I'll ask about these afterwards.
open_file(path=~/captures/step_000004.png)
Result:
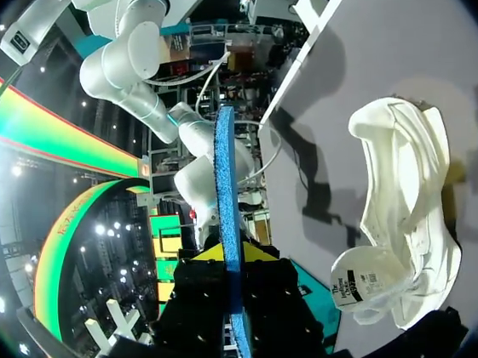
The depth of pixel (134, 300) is 4.404 meters.
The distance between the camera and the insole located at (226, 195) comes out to 0.080 meters.
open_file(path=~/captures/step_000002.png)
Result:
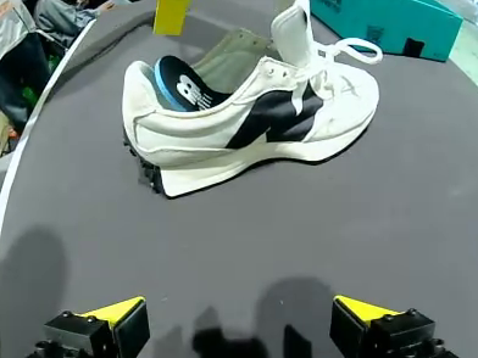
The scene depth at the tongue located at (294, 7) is 0.152 meters.
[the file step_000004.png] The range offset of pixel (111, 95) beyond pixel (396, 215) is 0.176 meters.
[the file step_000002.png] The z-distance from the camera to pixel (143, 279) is 0.207 meters.
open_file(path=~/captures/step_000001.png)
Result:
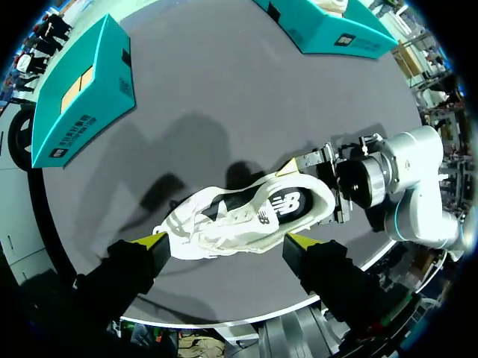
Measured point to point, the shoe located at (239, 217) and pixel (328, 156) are 0.164 meters apart.
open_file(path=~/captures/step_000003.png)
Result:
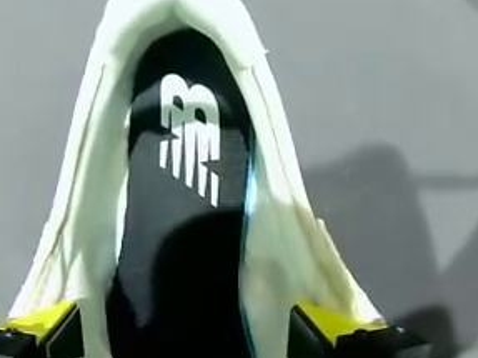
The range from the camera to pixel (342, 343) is 0.074 meters.
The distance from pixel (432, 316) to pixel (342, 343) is 0.193 meters.
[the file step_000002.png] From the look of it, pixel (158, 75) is 0.184 meters from the camera.
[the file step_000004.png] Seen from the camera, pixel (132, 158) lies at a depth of 5.597 meters.
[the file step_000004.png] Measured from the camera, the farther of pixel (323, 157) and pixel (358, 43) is pixel (323, 157).
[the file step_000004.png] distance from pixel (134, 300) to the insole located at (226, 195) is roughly 7.068 meters
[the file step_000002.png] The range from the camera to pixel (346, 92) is 0.244 meters.
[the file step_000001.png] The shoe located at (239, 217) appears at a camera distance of 0.202 meters.
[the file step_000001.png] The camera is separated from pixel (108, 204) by 0.289 meters.
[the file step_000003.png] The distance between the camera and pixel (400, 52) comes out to 0.233 meters.
